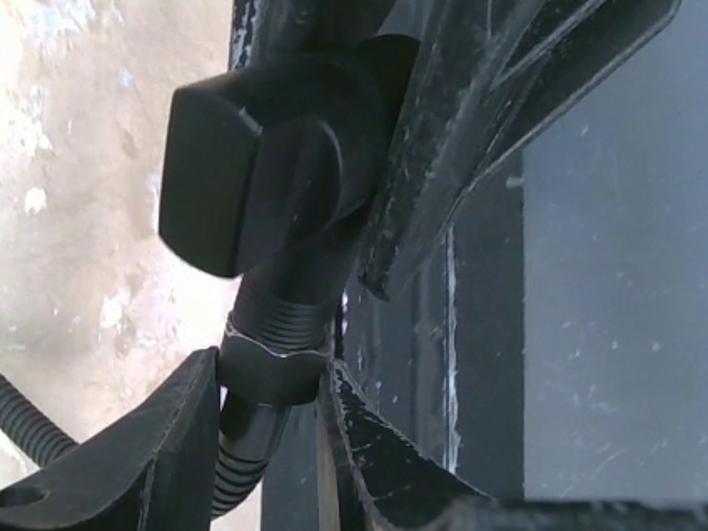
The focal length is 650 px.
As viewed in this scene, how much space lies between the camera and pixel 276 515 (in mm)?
316

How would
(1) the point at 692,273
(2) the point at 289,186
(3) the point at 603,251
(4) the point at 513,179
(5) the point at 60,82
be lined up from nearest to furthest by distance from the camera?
(2) the point at 289,186, (5) the point at 60,82, (4) the point at 513,179, (3) the point at 603,251, (1) the point at 692,273

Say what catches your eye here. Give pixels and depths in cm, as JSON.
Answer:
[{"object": "black fitting", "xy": [254, 172], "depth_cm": 7.8}]

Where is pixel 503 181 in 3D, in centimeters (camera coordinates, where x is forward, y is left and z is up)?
(37.5, -8.4, 4.8)

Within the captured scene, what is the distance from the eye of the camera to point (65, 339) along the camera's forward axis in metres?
0.279

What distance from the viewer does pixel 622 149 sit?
416 mm

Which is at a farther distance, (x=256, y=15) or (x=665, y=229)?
(x=665, y=229)

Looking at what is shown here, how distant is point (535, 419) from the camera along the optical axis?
1.226 feet

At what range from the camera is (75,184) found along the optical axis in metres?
0.284

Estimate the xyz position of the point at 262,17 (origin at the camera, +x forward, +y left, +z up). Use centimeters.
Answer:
(9.9, 1.4, 3.8)

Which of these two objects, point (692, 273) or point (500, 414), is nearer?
point (500, 414)

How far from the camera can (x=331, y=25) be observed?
0.113 meters

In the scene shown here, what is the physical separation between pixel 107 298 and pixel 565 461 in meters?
0.268

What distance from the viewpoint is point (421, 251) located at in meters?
0.112

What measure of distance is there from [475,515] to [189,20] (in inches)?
12.62

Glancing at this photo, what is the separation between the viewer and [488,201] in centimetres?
37.0

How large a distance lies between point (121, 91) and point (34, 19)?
48 millimetres

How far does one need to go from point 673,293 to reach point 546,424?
128 mm
